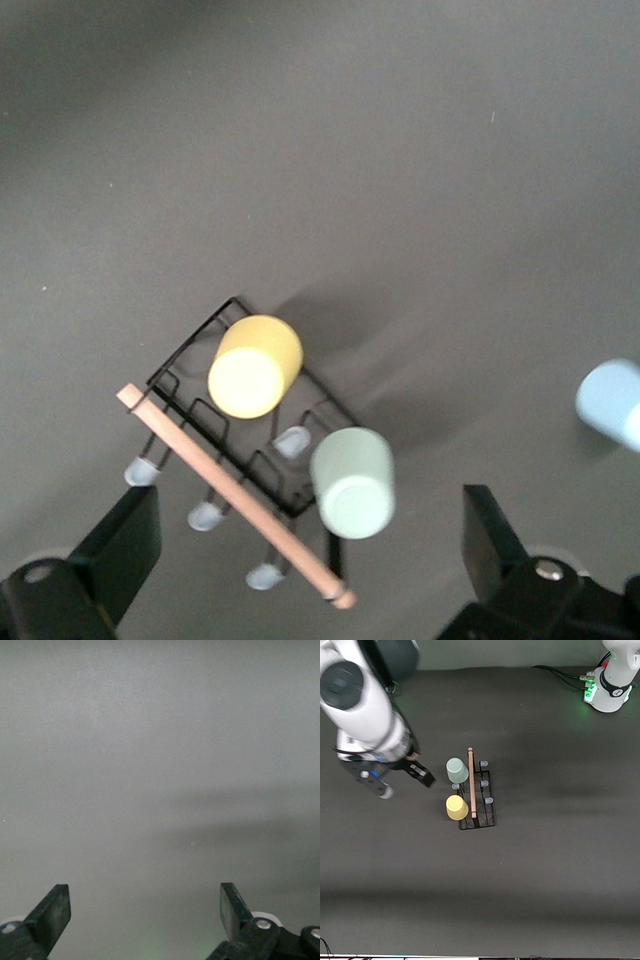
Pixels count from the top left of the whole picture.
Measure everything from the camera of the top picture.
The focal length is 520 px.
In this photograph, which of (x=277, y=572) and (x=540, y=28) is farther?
(x=540, y=28)

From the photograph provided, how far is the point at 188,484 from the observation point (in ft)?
1.900

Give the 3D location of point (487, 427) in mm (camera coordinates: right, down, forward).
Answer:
(188, 120, 572)

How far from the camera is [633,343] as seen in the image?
0.555m

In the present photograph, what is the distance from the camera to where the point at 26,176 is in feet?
1.649

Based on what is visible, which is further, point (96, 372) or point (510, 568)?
point (96, 372)

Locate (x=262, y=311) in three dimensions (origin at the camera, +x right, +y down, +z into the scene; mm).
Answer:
(-60, -9, 538)

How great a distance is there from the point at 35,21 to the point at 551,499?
72.8 centimetres

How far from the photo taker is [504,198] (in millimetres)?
517

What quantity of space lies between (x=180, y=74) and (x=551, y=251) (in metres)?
0.407

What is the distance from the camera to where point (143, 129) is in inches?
19.53

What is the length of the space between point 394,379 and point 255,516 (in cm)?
22.6

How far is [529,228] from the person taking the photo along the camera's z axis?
52.4cm

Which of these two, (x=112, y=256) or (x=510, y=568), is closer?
(x=510, y=568)

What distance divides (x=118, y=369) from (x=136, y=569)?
0.443 meters

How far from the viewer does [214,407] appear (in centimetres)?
55.8

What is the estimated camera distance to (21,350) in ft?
1.773
